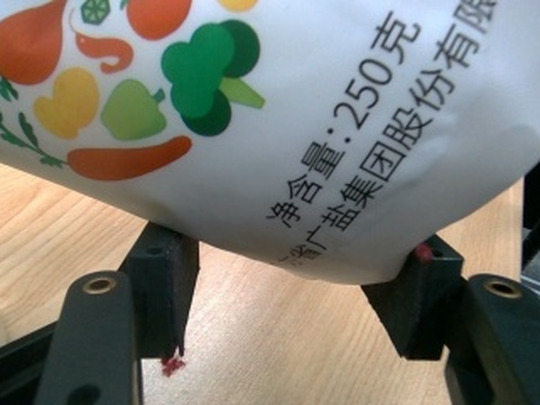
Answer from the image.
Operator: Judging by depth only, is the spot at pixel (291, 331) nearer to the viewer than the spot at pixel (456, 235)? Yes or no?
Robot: Yes.
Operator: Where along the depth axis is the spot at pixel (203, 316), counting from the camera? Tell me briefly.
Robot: In camera coordinates, the spot at pixel (203, 316) has a depth of 15.8 cm.
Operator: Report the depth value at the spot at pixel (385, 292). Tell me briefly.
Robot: Relative to the camera, the spot at pixel (385, 292) sits at a depth of 8.2 cm.
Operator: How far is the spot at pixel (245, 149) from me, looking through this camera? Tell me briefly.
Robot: The camera is separated from the spot at pixel (245, 149) by 5.4 cm.
